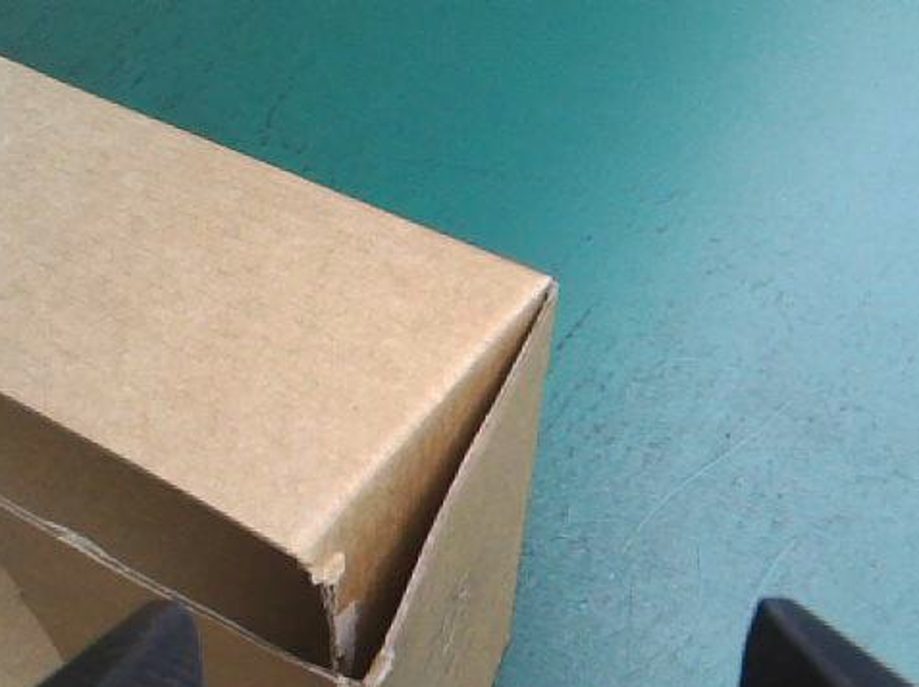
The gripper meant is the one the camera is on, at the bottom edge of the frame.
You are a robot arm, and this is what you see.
To be level with the box @ x=191, y=376, the gripper must still advance 6.3 cm.
Relative to the gripper, the box @ x=191, y=376 is on the left.
